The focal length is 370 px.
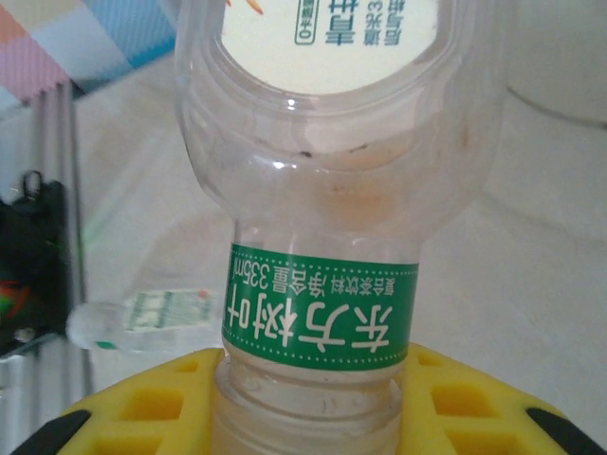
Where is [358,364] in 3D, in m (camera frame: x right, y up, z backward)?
(0.011, -0.024, -0.065)

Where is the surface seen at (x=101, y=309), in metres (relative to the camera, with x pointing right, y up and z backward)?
(-0.162, -0.066, -0.303)

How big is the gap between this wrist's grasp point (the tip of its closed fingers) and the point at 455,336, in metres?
0.201

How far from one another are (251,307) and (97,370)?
1.046 ft

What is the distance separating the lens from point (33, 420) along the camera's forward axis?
31.0 centimetres

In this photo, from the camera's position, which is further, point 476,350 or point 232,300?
point 476,350

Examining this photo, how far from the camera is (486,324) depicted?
0.841 ft

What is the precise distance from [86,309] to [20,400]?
0.355 ft

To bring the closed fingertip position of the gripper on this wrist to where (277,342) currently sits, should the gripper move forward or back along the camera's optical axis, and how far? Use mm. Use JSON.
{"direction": "back", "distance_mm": 28}

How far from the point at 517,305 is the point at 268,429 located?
0.249 m

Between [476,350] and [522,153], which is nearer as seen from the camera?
[476,350]

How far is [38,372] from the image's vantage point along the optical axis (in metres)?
0.332

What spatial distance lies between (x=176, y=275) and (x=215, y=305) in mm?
115

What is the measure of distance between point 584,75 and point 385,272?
315 millimetres

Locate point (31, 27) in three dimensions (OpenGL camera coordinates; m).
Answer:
(-0.360, 0.270, -0.497)

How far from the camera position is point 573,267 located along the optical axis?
25.9 centimetres

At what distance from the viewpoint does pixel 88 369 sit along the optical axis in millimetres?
321

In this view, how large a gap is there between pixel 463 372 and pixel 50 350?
383 mm

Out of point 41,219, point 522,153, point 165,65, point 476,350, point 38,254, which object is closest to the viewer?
point 476,350

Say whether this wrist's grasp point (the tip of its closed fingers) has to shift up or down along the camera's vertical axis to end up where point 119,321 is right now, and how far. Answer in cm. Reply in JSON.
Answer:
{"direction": "down", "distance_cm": 3.2}

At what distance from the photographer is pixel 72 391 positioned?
0.313m

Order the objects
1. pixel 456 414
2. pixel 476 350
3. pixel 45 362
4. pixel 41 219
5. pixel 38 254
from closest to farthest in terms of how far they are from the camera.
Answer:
1. pixel 456 414
2. pixel 476 350
3. pixel 45 362
4. pixel 38 254
5. pixel 41 219

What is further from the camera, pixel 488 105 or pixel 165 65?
pixel 165 65

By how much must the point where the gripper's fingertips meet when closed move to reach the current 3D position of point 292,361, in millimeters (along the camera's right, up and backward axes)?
(-3, 12, 29)

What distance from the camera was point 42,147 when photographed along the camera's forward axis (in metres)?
0.495

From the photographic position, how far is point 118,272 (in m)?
0.362

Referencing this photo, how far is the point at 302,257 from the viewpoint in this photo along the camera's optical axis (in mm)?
63
